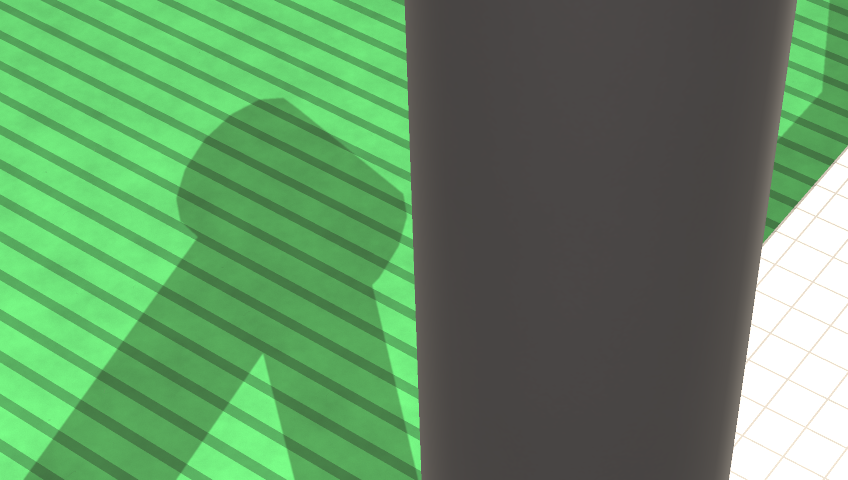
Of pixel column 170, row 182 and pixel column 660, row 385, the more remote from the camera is pixel column 170, row 182.
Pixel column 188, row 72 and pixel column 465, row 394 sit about 210.1 cm from each other.
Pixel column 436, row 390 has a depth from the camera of 29.1 cm.
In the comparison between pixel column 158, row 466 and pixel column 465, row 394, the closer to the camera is pixel column 465, row 394.
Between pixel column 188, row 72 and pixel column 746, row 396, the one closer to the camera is pixel column 746, row 396.
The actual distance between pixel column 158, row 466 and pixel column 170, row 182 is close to 41.3 cm.
